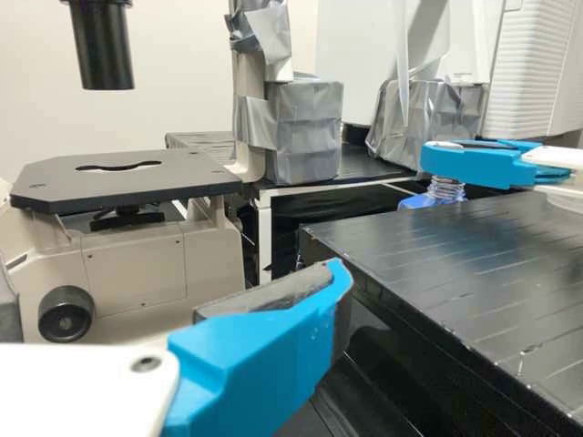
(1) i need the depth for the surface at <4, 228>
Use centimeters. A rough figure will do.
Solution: 34 cm
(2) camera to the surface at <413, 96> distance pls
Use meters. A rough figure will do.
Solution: 0.50 m
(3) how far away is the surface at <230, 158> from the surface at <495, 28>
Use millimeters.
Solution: 377 mm
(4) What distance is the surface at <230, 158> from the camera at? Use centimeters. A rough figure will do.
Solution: 57 cm
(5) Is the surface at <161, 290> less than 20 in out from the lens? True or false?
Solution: true
